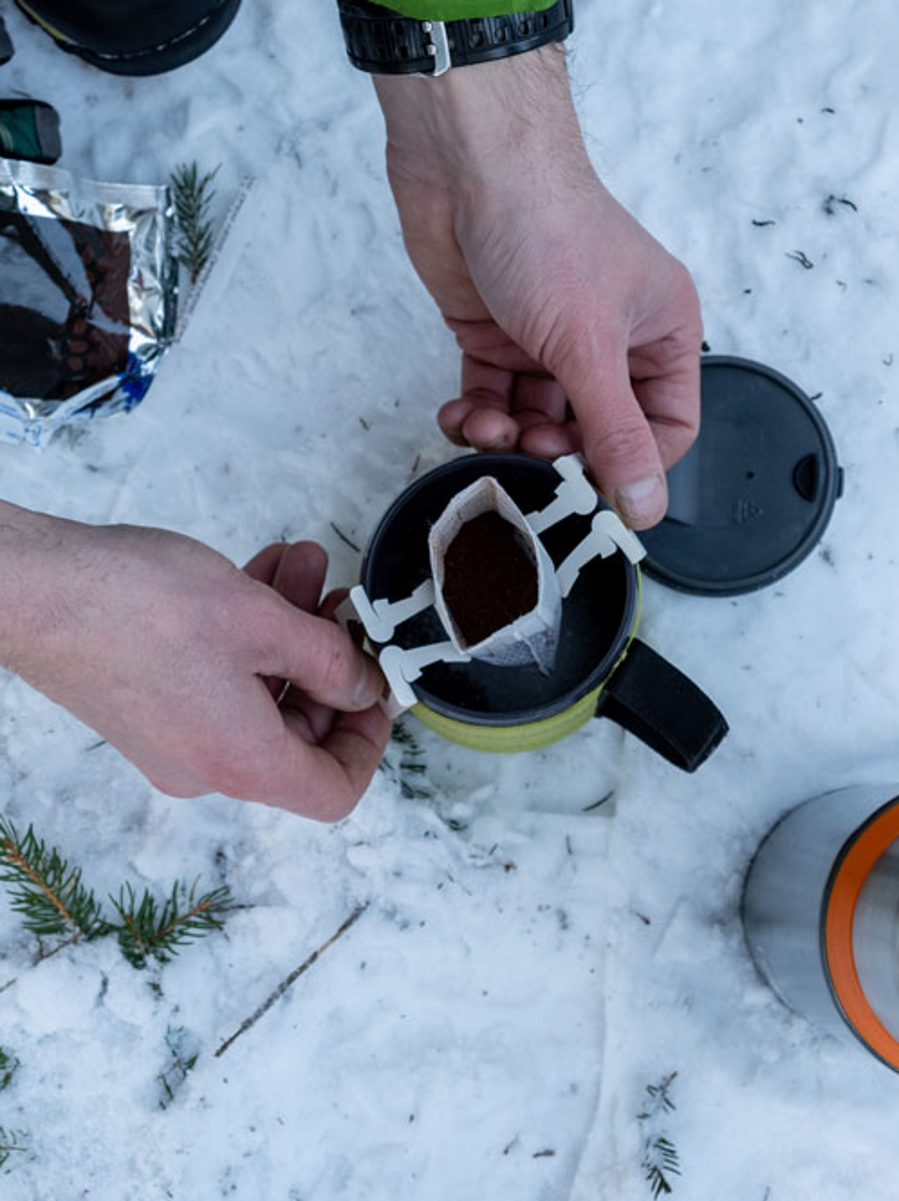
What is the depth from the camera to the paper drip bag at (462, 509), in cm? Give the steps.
Opposite edges: (483, 477), (504, 665)
Actual size across the line of sight ≈ 6.1 cm
Size in the image = sqrt((504 - 483)^2 + (665 - 477)^2) = 189 px
Focal length ≈ 2300 px
Distance = focal length * actual size / size in the image = 2300 * 6.1 / 189 = 74.2 cm
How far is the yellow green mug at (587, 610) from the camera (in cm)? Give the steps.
Opposite edges: (497, 452), (689, 772)
Actual size across the line of sight ≈ 12.8 cm
Size in the image = sqrt((689 - 497)^2 + (772 - 452)^2) = 373 px
Distance = focal length * actual size / size in the image = 2300 * 12.8 / 373 = 78.9 cm
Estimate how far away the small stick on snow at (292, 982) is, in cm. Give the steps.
Opposite edges: (214, 1057), (368, 903)
Actual size across the line of sight ≈ 8.2 cm
Size in the image = sqrt((368 - 214)^2 + (1057 - 903)^2) = 218 px
Distance = focal length * actual size / size in the image = 2300 * 8.2 / 218 = 86.5 cm
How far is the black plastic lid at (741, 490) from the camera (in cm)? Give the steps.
Opposite edges: (782, 373), (702, 597)
Actual size across the line of sight ≈ 9.0 cm
Size in the image = sqrt((782 - 702)^2 + (597 - 373)^2) = 238 px
Distance = focal length * actual size / size in the image = 2300 * 9.0 / 238 = 87.0 cm
